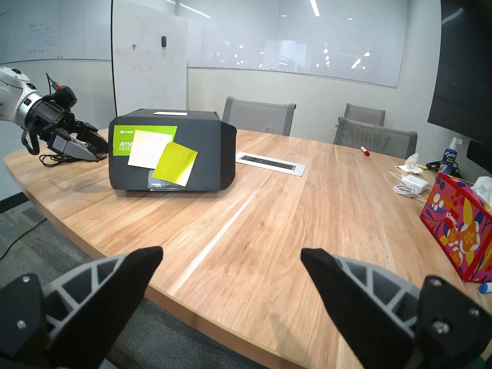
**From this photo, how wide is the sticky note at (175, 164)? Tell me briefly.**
Edge to edge, the sticky note at (175, 164) spans 2.7 inches.

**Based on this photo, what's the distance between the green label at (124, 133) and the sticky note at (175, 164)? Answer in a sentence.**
The actual distance between the green label at (124, 133) and the sticky note at (175, 164) is close to 4.9 inches.

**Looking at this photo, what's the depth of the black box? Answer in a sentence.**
The black box appears at a camera distance of 17.7 inches.

